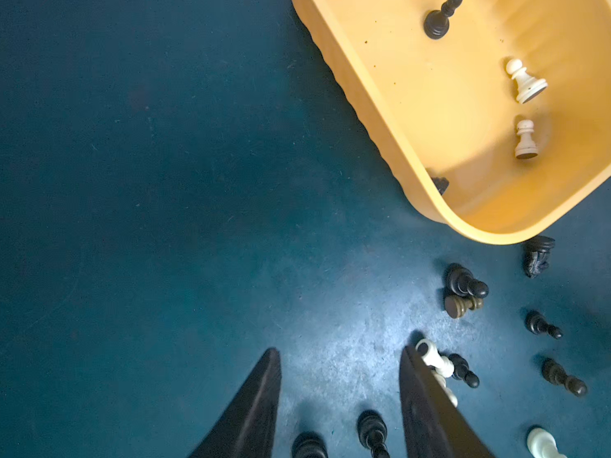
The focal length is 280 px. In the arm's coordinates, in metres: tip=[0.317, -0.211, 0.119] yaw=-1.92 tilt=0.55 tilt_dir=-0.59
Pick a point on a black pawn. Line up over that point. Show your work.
Black pawn: pixel (554, 374)
Going straight down, the gripper lands at: (318, 296)
Offset right in the picture ≈ 0.186 m
Offset up in the picture ≈ -0.062 m
Picture right, in the arm's axes = (cos(yaw), sin(yaw)) = (cos(-1.92), sin(-1.92)) = (-0.342, -0.940)
Picture up, in the arm's axes = (-sin(yaw), cos(yaw)) = (0.940, -0.342)
Move = offset right × picture right + offset up × picture up = 0.186 × (-0.342, -0.940) + (-0.062) × (0.940, -0.342) = (-0.122, -0.154) m
Target = tip + move = (0.317, -0.211) + (-0.122, -0.154) = (0.195, -0.365) m
Distance to move = √((-0.122)² + (-0.154)²) = 0.196 m
Lined up already (within 0.02 m)? 0.196 ≥ 0.02, so no
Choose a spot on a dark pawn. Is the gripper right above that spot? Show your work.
Dark pawn: pixel (437, 21)
Going straight down, the gripper lands at: (318, 296)
Offset right in the picture ≈ 0.088 m
Offset up in the picture ≈ 0.191 m
Picture right, in the arm's axes = (cos(yaw), sin(yaw)) = (cos(-1.92), sin(-1.92)) = (-0.342, -0.940)
Picture up, in the arm's axes = (-sin(yaw), cos(yaw)) = (0.940, -0.342)
Move = offset right × picture right + offset up × picture up = 0.088 × (-0.342, -0.940) + 0.191 × (0.940, -0.342) = (0.149, -0.148) m
Target = tip + move = (0.317, -0.211) + (0.149, -0.148) = (0.466, -0.359) m
Distance to move = √(0.149² + (-0.148)²) = 0.210 m
Lined up (within 0.02 m)? 0.210 ≥ 0.02, so no
